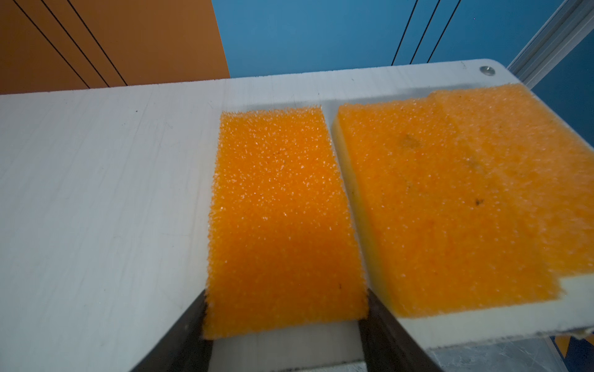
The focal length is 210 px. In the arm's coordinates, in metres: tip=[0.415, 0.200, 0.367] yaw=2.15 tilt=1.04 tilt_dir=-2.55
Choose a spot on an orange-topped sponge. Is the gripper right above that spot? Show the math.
Orange-topped sponge: pixel (285, 267)
Where the gripper would land: (287, 299)
Offset right in the image ≈ -0.001 m
Offset up in the image ≈ 0.010 m
Image right, in the arm's axes = (cos(yaw), sin(yaw)) = (cos(2.15), sin(2.15)) = (-0.547, 0.837)
Image up, in the arm's axes = (-sin(yaw), cos(yaw)) = (-0.837, -0.547)
Move = offset right × image right + offset up × image up = -0.001 × (-0.547, 0.837) + 0.010 × (-0.837, -0.547) = (-0.008, -0.006) m
Target = tip + move = (0.415, 0.200) + (-0.008, -0.006) = (0.407, 0.194) m
Distance to move = √((-0.008)² + (-0.006)²) = 0.010 m
Lined up (within 0.02 m)? 0.010 < 0.02, so yes
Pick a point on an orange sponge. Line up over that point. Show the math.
Orange sponge: pixel (527, 151)
Where the gripper would land: (287, 299)
Offset right in the image ≈ 0.137 m
Offset up in the image ≈ 0.067 m
Image right, in the arm's axes = (cos(yaw), sin(yaw)) = (cos(2.15), sin(2.15)) = (-0.547, 0.837)
Image up, in the arm's axes = (-sin(yaw), cos(yaw)) = (-0.837, -0.547)
Move = offset right × image right + offset up × image up = 0.137 × (-0.547, 0.837) + 0.067 × (-0.837, -0.547) = (-0.131, 0.078) m
Target = tip + move = (0.415, 0.200) + (-0.131, 0.078) = (0.284, 0.278) m
Distance to move = √((-0.131)² + 0.078²) = 0.152 m
Lined up before moving (within 0.02 m)? 0.152 ≥ 0.02, so no
